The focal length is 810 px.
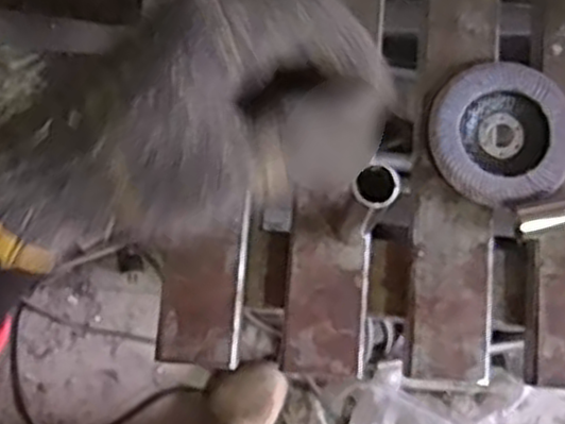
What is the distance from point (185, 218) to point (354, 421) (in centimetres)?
101.1

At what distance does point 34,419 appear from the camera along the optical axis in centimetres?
127.5

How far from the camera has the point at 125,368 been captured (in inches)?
50.65

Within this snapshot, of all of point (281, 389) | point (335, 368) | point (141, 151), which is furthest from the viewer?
point (281, 389)

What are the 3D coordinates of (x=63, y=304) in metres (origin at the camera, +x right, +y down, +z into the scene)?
(-0.348, 0.146, 1.302)

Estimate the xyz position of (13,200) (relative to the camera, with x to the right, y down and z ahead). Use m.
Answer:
(-0.092, -0.004, 0.279)

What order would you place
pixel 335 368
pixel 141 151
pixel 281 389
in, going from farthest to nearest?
pixel 281 389 → pixel 335 368 → pixel 141 151

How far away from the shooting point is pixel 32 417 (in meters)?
1.28

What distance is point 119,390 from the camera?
128.2cm

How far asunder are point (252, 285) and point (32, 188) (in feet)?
0.84

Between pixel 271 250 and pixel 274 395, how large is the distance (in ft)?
2.51

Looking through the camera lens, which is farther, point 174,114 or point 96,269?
point 96,269

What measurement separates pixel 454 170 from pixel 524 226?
0.05 m

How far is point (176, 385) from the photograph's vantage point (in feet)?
4.21

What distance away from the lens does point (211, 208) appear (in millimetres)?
288

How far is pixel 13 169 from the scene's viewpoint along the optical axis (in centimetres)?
27.9

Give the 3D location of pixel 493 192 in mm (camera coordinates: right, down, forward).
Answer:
(127, -12, 488)

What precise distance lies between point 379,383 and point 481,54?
818 millimetres

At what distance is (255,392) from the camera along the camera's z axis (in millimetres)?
1249

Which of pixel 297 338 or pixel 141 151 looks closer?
pixel 141 151

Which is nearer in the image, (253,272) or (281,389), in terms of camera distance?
(253,272)

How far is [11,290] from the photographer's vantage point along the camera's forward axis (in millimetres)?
325

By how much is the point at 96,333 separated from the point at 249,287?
2.733 ft
